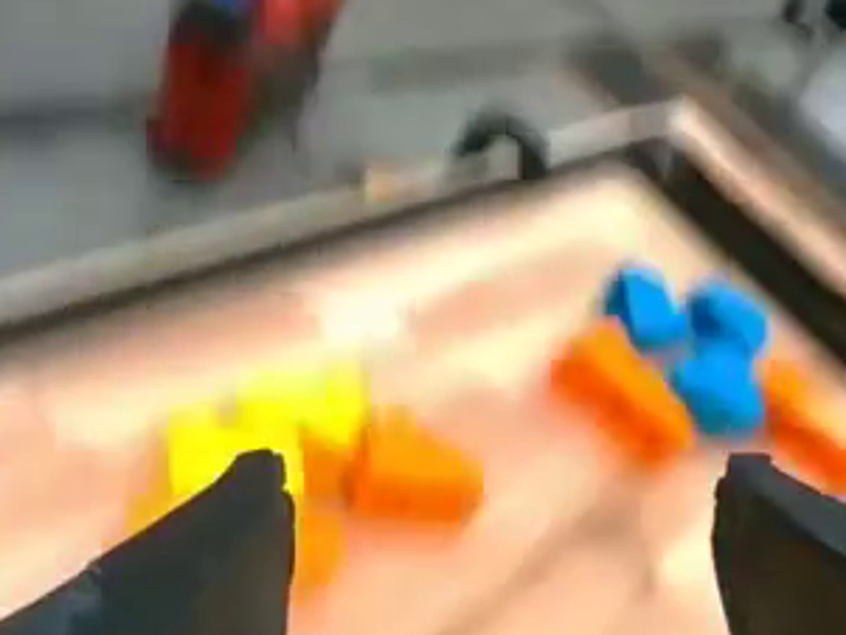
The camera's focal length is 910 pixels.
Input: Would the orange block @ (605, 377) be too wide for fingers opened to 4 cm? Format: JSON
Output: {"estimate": true}
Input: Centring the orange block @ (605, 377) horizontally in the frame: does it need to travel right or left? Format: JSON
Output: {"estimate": "left"}
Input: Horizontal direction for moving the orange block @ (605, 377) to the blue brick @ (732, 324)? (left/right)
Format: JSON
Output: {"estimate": "right"}
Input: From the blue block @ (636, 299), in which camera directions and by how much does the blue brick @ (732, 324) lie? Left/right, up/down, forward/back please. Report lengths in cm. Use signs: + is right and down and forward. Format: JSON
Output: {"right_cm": 7.6, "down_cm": 1.7, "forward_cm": 2.6}
